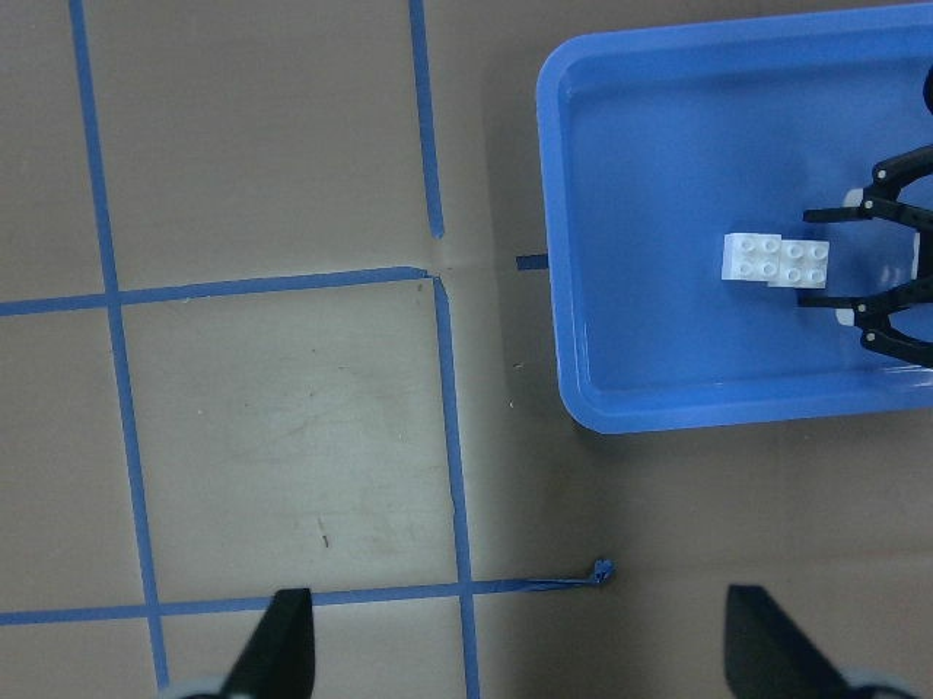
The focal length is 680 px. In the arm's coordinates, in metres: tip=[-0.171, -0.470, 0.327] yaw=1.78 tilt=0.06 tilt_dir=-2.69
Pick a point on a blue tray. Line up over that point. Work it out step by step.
Blue tray: pixel (688, 134)
Where the gripper would land: (498, 405)
Offset right in the image: about 0.137 m
Offset up in the image: about 0.190 m
Image right, in the arm's axes = (cos(yaw), sin(yaw)) = (cos(1.78), sin(1.78)) = (-0.208, 0.978)
Image up, in the arm's axes = (-sin(yaw), cos(yaw)) = (-0.978, -0.208)
Move = offset right * image right + offset up * image up = 0.137 * (-0.208, 0.978) + 0.190 * (-0.978, -0.208) = (-0.214, 0.094) m
Goal = tip + move = (-0.171, -0.470) + (-0.214, 0.094) = (-0.385, -0.376) m
Length of the move = sqrt((-0.214)^2 + 0.094^2) = 0.234 m
Already lined up (within 0.02 m)? 0.234 >= 0.02, so no
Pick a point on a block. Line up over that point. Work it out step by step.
Block: pixel (750, 254)
Where the gripper would land: (498, 405)
Offset right in the image: about 0.173 m
Offset up in the image: about 0.104 m
Image right, in the arm's axes = (cos(yaw), sin(yaw)) = (cos(1.78), sin(1.78)) = (-0.208, 0.978)
Image up, in the arm's axes = (-sin(yaw), cos(yaw)) = (-0.978, -0.208)
Move = offset right * image right + offset up * image up = 0.173 * (-0.208, 0.978) + 0.104 * (-0.978, -0.208) = (-0.138, 0.148) m
Goal = tip + move = (-0.171, -0.470) + (-0.138, 0.148) = (-0.309, -0.322) m
Length of the move = sqrt((-0.138)^2 + 0.148^2) = 0.202 m
Already lined up (within 0.02 m)? 0.202 >= 0.02, so no
